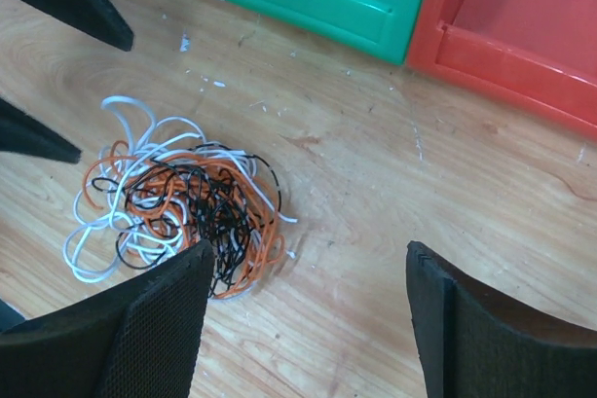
**Question:** Is the green rectangular bin at (353, 2) placed to the right of the hand? Return JSON.
**Answer:** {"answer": true}

**Question:** Which lateral side of the red rectangular bin at (581, 41), as seen in the photo, are the fingertips on? Return JSON.
**Answer:** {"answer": "left"}

